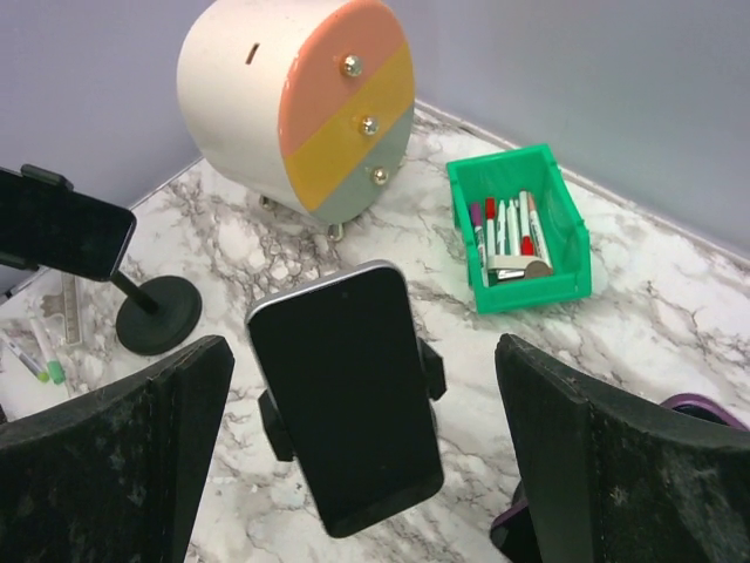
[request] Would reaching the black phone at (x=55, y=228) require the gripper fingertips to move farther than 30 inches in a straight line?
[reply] no
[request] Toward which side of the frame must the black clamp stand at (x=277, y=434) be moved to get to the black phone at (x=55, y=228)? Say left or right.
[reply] left
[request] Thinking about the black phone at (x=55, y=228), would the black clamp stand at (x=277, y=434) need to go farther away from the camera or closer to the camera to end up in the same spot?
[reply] farther
